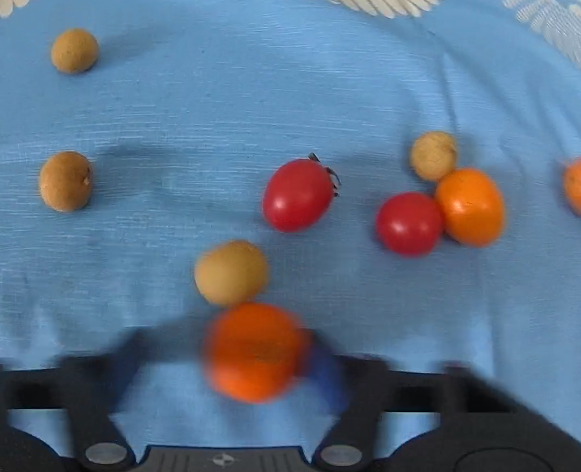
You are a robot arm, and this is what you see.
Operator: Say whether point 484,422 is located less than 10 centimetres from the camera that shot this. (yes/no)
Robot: yes
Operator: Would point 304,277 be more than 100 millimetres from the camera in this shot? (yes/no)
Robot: yes
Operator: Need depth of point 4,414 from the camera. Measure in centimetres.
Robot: 5.9 centimetres
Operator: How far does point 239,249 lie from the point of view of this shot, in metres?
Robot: 0.151 metres
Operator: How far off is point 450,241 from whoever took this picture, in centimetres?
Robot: 19.1 centimetres
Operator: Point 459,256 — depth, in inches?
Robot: 7.5 inches
